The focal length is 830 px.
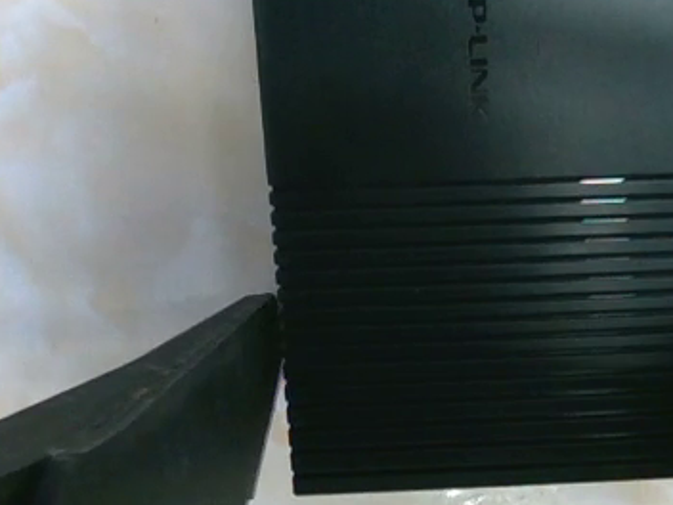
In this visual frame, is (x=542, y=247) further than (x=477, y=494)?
No

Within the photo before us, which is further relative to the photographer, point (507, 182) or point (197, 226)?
point (197, 226)

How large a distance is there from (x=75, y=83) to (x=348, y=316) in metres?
0.07

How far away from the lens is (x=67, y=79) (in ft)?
0.49

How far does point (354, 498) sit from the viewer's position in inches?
6.59

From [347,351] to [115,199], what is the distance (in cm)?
5.4

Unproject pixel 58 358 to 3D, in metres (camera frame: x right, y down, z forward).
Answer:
(-0.050, 0.019, 0.166)

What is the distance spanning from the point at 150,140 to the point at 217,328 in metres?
0.04

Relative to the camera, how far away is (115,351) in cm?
16.4

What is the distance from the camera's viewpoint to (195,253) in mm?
157

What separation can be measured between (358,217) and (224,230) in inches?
1.56

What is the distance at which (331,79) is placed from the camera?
11.8cm

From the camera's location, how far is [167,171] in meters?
0.15

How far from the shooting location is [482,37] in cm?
11.3

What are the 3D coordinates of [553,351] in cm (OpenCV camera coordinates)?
(3.3, 1.5, 12.4)

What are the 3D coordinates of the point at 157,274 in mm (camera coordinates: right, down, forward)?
(-32, 4, 159)

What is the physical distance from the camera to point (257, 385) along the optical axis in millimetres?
141

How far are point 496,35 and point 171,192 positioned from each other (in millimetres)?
68

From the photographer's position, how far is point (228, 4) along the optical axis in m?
0.14

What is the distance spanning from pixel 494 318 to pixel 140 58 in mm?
75

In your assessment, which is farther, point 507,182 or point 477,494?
point 477,494
